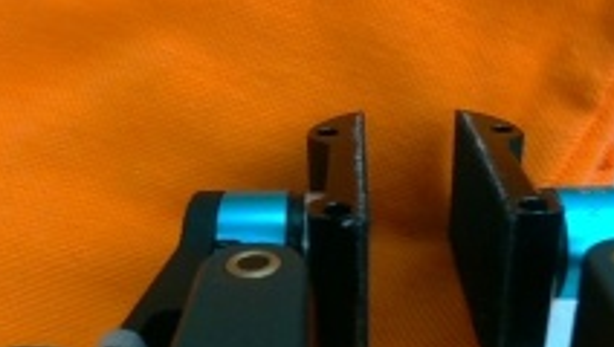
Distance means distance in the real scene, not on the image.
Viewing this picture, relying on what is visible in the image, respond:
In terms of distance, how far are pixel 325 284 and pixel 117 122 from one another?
59 millimetres

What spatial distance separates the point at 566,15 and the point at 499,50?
1.5cm

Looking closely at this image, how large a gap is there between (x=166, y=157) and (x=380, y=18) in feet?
0.165

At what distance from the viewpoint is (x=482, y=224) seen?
9.1cm

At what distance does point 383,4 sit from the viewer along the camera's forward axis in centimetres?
12.8

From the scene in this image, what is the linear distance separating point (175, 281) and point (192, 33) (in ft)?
0.204

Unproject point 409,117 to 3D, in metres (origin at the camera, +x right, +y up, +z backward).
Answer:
(0.020, 0.011, -0.121)

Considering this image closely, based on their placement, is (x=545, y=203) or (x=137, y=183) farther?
(x=137, y=183)

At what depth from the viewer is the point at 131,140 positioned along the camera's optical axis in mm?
121

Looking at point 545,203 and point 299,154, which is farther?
point 299,154

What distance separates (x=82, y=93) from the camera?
124 mm

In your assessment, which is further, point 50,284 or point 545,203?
point 50,284

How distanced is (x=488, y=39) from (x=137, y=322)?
8.8cm

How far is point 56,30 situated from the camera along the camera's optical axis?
12.8 centimetres

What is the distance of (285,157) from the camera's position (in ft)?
0.394

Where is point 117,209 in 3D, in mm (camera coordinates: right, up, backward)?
(-34, -7, -116)

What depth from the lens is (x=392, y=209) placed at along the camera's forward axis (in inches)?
4.56

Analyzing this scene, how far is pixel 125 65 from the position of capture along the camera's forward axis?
0.412 ft

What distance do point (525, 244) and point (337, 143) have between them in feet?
0.112

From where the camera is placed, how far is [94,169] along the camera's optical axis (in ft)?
0.389

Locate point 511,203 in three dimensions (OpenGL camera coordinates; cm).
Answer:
(2.7, -0.4, -8.2)
